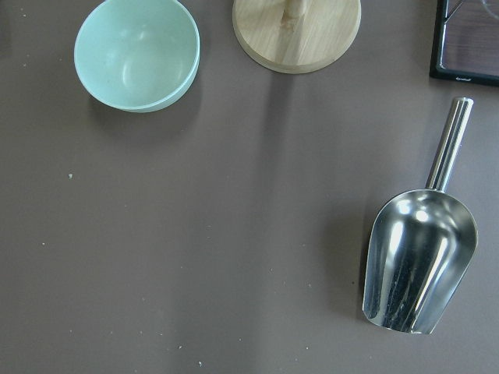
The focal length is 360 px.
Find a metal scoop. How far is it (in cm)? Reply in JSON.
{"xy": [423, 235], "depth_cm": 36.2}
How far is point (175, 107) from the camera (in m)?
0.424
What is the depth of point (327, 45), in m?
0.411
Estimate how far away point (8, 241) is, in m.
0.415
